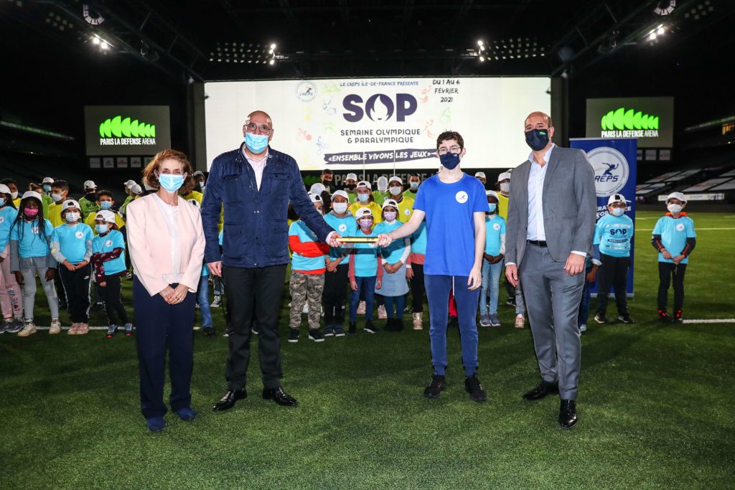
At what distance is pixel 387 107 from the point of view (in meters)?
17.1

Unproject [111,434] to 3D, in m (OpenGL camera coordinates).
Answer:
(-1.81, -1.34, -3.85)

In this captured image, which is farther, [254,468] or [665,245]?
[665,245]

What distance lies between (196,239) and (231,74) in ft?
52.2

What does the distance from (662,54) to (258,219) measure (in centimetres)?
2634

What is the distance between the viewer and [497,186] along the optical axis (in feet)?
30.6

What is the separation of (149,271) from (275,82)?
14466 mm

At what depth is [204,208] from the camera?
13.9ft

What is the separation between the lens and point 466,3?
16.2 metres

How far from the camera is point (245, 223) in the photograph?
4.17 metres

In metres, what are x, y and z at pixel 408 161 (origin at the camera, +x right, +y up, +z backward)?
(1.30, 2.69, -17.47)

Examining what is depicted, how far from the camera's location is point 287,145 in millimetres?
17359

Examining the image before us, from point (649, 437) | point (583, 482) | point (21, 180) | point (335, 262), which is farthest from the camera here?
point (21, 180)

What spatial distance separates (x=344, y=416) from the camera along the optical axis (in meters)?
4.15

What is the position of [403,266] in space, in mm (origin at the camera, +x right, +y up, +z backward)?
(472, -280, -7090)

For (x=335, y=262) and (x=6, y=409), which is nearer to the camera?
(x=6, y=409)

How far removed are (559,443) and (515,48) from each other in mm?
16891

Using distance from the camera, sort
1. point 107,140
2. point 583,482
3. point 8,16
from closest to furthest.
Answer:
point 583,482 → point 8,16 → point 107,140

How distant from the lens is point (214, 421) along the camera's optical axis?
4070mm

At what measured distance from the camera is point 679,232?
7395mm

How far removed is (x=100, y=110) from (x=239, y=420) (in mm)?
18211

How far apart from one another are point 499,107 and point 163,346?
15.4m

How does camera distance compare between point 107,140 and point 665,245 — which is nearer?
point 665,245
